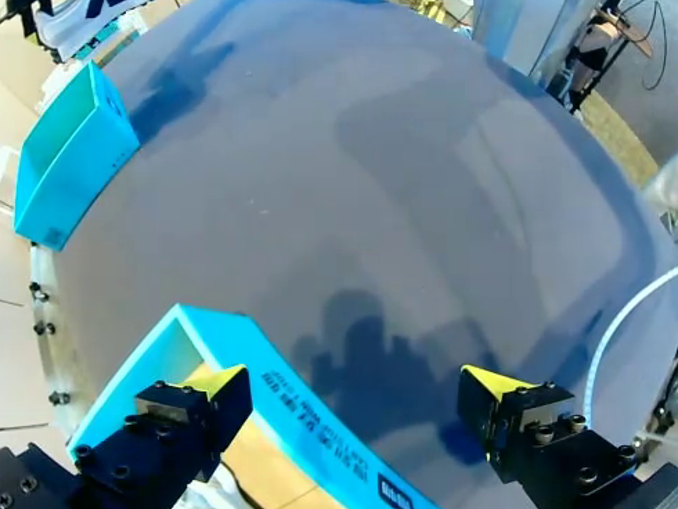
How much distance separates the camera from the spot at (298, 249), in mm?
Roughly 357 millimetres.
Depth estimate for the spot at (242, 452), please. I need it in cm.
Its depth is about 29.1 centimetres.
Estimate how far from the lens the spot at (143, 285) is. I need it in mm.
It's about 369 millimetres away.
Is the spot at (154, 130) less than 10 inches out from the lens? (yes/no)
No.
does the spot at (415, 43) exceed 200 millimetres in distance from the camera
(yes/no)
Yes.
